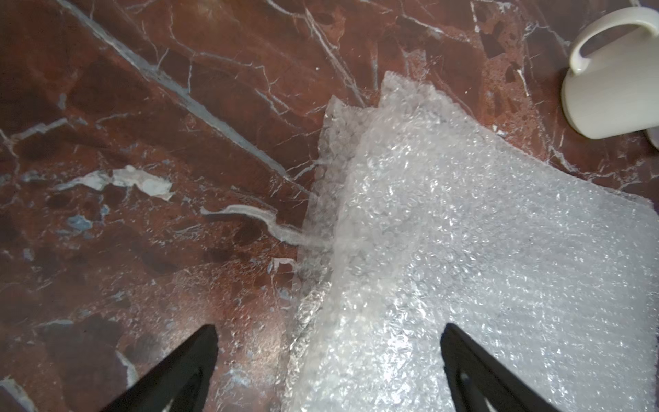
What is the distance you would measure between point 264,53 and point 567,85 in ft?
0.982

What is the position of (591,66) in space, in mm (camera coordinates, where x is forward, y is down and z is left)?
(219, -123, -252)

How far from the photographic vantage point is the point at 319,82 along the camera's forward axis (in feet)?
0.560

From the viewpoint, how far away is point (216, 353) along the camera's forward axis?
0.319 feet

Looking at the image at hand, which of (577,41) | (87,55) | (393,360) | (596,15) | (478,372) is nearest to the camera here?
(478,372)

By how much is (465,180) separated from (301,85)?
0.157 m

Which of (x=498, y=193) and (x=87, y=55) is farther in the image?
(x=498, y=193)

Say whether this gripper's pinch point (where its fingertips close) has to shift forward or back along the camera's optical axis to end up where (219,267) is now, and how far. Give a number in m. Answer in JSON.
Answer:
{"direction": "forward", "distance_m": 0.050}

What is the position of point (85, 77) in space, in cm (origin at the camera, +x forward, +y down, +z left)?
(13.2, -6.8, 13.9)

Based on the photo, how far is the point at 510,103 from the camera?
22.4cm

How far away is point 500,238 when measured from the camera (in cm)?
21.0

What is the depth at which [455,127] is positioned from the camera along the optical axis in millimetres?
203

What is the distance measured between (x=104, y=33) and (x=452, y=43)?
0.258m

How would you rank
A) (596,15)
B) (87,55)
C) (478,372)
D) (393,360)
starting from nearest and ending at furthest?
(478,372) → (87,55) → (393,360) → (596,15)

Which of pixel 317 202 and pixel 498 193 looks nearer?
pixel 317 202

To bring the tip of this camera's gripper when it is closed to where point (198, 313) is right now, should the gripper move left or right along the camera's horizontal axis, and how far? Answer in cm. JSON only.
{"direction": "left", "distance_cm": 7.9}

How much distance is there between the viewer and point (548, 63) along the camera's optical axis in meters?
0.243

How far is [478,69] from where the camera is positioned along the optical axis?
215 mm

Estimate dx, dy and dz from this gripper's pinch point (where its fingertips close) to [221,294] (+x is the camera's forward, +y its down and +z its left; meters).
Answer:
(0.049, 0.003, 0.067)

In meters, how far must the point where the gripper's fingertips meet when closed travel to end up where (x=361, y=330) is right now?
0.085

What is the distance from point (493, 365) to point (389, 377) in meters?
0.127

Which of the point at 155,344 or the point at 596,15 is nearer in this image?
the point at 155,344

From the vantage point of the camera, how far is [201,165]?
14.6 centimetres

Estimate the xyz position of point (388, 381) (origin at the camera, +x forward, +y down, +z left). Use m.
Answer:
(0.171, 0.124, -0.045)

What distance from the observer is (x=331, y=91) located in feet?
0.567

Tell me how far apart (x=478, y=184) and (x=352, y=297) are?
5.79 inches
